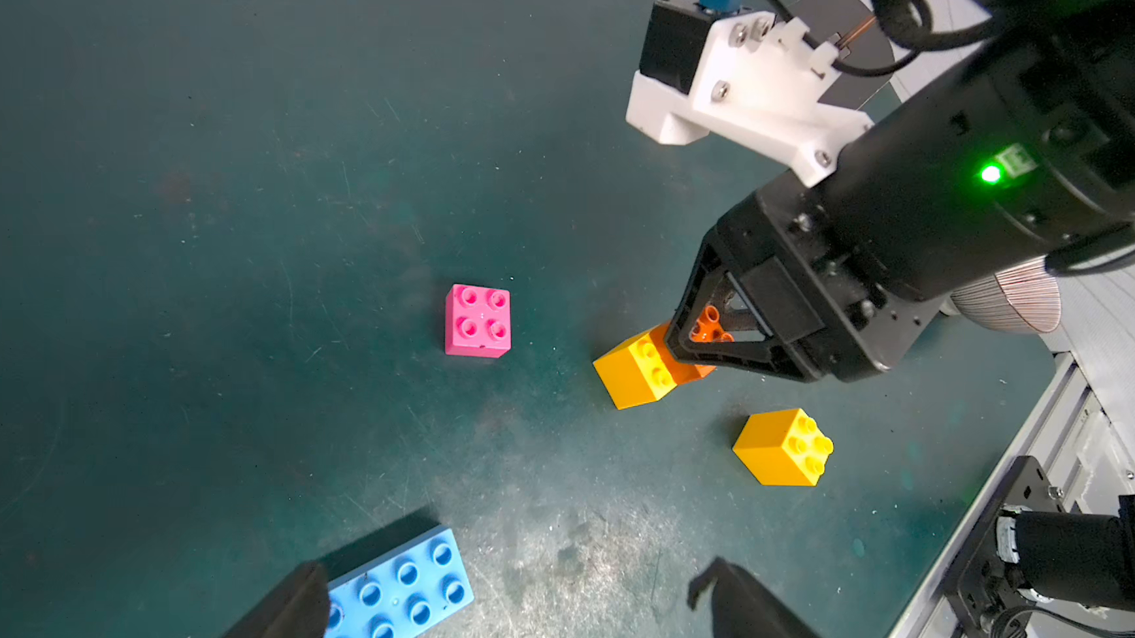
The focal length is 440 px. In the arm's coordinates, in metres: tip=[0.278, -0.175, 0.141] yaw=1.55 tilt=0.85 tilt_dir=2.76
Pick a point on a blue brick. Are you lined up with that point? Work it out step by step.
Blue brick: pixel (396, 595)
Where the gripper would land if lowered vertically: (427, 544)
Offset right in the image ≈ -0.012 m
Offset up in the image ≈ -0.018 m
Image right, in the arm's axes = (cos(yaw), sin(yaw)) = (cos(1.55), sin(1.55)) = (0.021, 1.000)
Image up, in the arm's axes = (-sin(yaw), cos(yaw)) = (-1.000, 0.021)
Move = offset right × image right + offset up × image up = -0.012 × (0.021, 1.000) + (-0.018) × (-1.000, 0.021) = (0.018, -0.012) m
Goal = tip + move = (0.278, -0.175) + (0.018, -0.012) = (0.296, -0.187) m
Length of the move = √(0.018² + (-0.012)²) = 0.022 m
Lined up (within 0.02 m)? 0.022 ≥ 0.02, so no
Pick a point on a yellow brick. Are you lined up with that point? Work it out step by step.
Yellow brick: pixel (783, 448)
Where the gripper would land if lowered vertically: (427, 544)
Offset right in the image ≈ 0.202 m
Offset up in the image ≈ 0.043 m
Image right, in the arm's axes = (cos(yaw), sin(yaw)) = (cos(1.55), sin(1.55)) = (0.021, 1.000)
Image up, in the arm's axes = (-sin(yaw), cos(yaw)) = (-1.000, 0.021)
Move = offset right × image right + offset up × image up = 0.202 × (0.021, 1.000) + 0.043 × (-1.000, 0.021) = (-0.039, 0.203) m
Goal = tip + move = (0.278, -0.175) + (-0.039, 0.203) = (0.239, 0.028) m
Length of the move = √((-0.039)² + 0.203²) = 0.207 m
Lined up (within 0.02 m)? 0.207 ≥ 0.02, so no
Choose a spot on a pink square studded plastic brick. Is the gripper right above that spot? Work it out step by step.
Pink square studded plastic brick: pixel (479, 307)
Where the gripper would land if lowered vertically: (427, 544)
Offset right in the image ≈ 0.020 m
Offset up in the image ≈ 0.105 m
Image right, in the arm's axes = (cos(yaw), sin(yaw)) = (cos(1.55), sin(1.55)) = (0.021, 1.000)
Image up, in the arm's axes = (-sin(yaw), cos(yaw)) = (-1.000, 0.021)
Move = offset right × image right + offset up × image up = 0.020 × (0.021, 1.000) + 0.105 × (-1.000, 0.021) = (-0.105, 0.022) m
Goal = tip + move = (0.278, -0.175) + (-0.105, 0.022) = (0.173, -0.153) m
Length of the move = √((-0.105)² + 0.022²) = 0.107 m
Lined up (within 0.02 m)? 0.107 ≥ 0.02, so no
